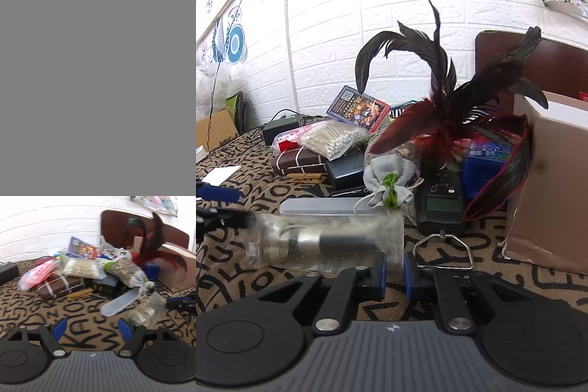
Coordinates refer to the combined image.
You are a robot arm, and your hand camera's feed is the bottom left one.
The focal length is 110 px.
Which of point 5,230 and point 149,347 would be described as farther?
point 5,230

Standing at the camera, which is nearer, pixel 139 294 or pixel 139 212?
pixel 139 294

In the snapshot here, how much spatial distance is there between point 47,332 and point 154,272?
0.263 m

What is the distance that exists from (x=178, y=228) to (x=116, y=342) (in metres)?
0.782

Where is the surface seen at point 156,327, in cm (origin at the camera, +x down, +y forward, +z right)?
(4.9, 14.5, 8.6)

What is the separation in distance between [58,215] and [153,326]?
1.611 ft

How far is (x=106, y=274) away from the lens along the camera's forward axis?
226 mm

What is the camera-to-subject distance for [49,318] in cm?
14.7

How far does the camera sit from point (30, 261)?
356 millimetres

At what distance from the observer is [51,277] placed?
19.0 centimetres

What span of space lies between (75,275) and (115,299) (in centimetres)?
8.0

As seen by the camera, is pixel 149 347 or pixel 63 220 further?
pixel 63 220

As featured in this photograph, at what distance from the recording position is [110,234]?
448 mm

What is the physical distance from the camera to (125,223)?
428 millimetres

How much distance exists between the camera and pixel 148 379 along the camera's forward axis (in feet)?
0.124

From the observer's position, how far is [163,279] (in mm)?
247

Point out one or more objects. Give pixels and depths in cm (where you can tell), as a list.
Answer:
- bag [147, 310]
- black adapter [5, 273]: 21.4 cm

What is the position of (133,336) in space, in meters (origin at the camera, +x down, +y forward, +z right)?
(0.032, 0.079, 0.027)
